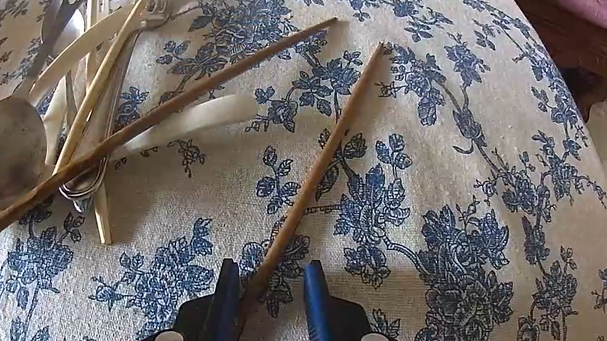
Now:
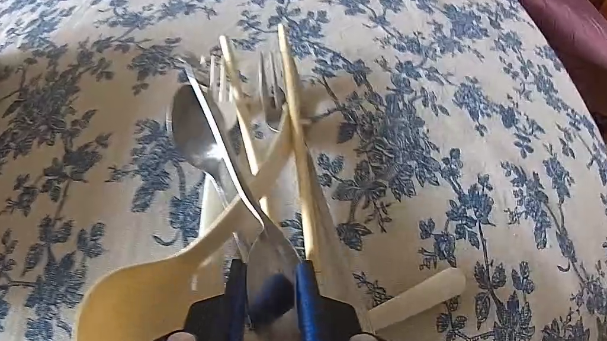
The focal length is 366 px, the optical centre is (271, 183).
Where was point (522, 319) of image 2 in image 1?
[389, 198]
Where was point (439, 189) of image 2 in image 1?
[289, 62]
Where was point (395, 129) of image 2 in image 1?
[253, 17]
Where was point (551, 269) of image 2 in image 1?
[441, 147]
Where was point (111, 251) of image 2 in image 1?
out of view
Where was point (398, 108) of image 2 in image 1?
[264, 2]
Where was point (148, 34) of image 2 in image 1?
out of view
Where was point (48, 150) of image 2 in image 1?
out of view
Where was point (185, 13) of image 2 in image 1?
out of view
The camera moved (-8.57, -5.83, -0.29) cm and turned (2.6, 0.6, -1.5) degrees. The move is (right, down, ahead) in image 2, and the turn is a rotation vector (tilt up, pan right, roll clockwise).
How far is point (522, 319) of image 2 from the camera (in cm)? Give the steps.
Match in image 1: (389, 198)
Lens distortion: too large to triangulate
Depth ≈ 15.0 cm
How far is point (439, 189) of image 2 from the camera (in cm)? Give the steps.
Match in image 1: (289, 62)
Lens distortion: too large to triangulate
Depth ≈ 19.1 cm
